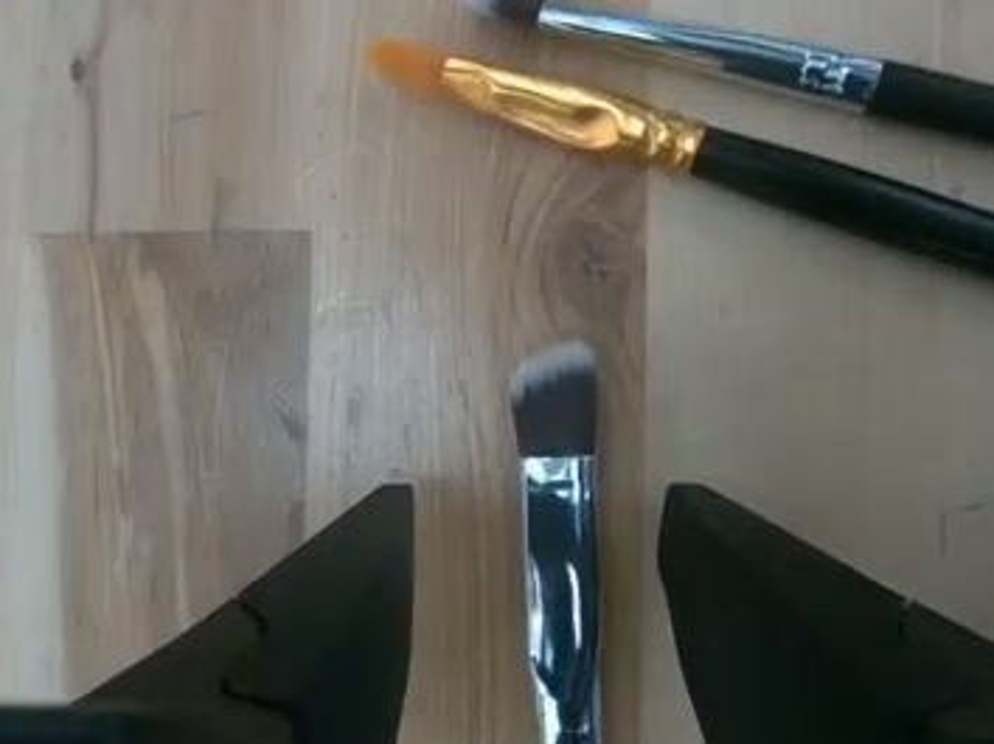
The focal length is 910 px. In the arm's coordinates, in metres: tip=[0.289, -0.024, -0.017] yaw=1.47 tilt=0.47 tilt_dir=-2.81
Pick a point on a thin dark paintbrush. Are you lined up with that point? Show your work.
Thin dark paintbrush: pixel (554, 576)
Where the gripper would land: (561, 512)
Error right in the image ~ -0.001 m
Error up in the image ~ -0.008 m
Image right, in the arm's axes = (cos(yaw), sin(yaw)) = (cos(1.47), sin(1.47)) = (0.101, 0.995)
Image up, in the arm's axes = (-sin(yaw), cos(yaw)) = (-0.995, 0.101)
Move = error right * image right + error up * image up = -0.001 * (0.101, 0.995) + (-0.008) * (-0.995, 0.101) = (0.008, -0.002) m
New position = tip + move = (0.289, -0.024) + (0.008, -0.002) = (0.297, -0.026) m
Length of the move = sqrt(0.008**2 + (-0.002)**2) = 0.008 m
Lined up (within 0.02 m)? 0.008 < 0.02, so yes
